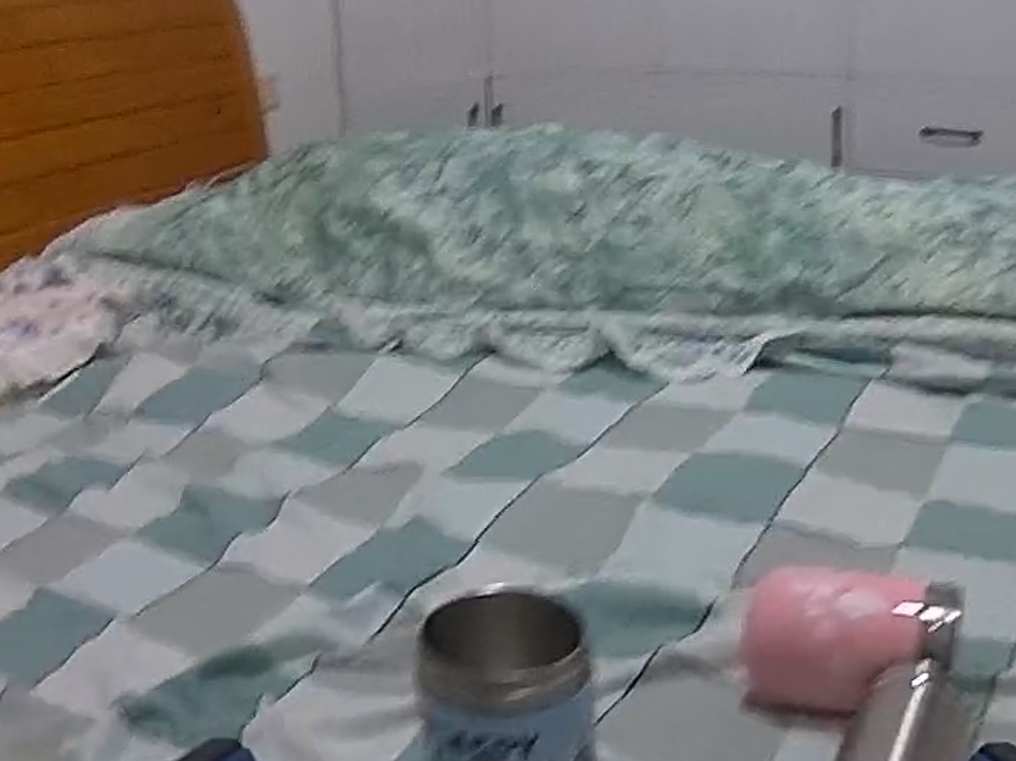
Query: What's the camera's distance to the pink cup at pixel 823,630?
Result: Roughly 55.1 centimeters
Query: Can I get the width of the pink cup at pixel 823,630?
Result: Roughly 9.3 centimeters
